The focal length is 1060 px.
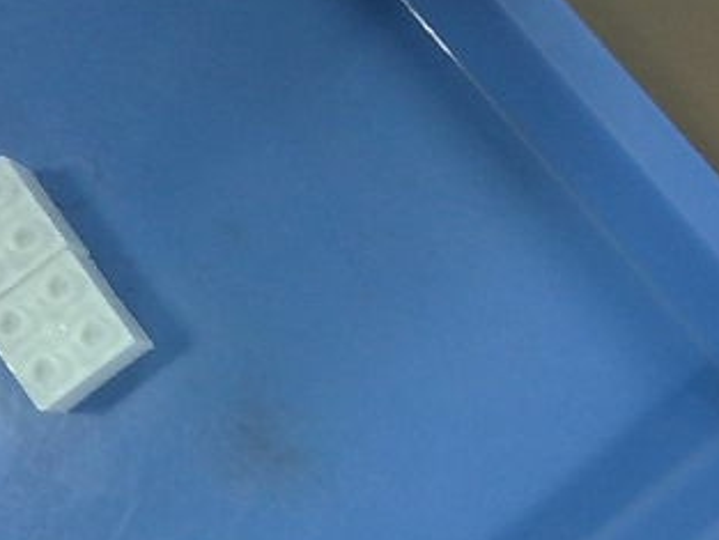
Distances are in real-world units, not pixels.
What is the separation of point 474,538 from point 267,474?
0.196 feet

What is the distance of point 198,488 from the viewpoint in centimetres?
29.7

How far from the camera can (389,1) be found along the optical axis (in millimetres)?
311

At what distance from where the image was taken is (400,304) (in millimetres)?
299

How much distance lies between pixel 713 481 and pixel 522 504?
0.166ft

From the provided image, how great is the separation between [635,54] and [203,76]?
125mm

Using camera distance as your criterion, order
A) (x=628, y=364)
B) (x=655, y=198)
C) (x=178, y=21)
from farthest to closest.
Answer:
1. (x=178, y=21)
2. (x=628, y=364)
3. (x=655, y=198)

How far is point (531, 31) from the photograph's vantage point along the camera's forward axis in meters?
0.274

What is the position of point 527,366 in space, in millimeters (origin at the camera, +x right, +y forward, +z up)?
(46, 293, -27)

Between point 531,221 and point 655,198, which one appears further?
point 531,221

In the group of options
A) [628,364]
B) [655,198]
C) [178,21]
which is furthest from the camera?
[178,21]

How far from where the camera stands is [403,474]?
29.2 centimetres

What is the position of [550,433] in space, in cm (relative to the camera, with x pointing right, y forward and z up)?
(5.2, 29.0, -4.5)

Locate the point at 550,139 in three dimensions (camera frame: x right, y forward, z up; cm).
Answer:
(5.2, 29.2, 3.6)

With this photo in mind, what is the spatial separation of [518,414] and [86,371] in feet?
0.387

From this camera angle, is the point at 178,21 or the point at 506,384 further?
the point at 178,21

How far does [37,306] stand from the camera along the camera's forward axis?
28.8cm

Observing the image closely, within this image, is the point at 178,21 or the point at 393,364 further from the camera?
the point at 178,21

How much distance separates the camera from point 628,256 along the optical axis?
0.294m

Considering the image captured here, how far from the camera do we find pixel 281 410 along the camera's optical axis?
29.8cm

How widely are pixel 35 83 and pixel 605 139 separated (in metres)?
0.167

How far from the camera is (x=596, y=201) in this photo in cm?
29.2

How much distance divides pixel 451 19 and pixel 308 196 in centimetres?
6.4
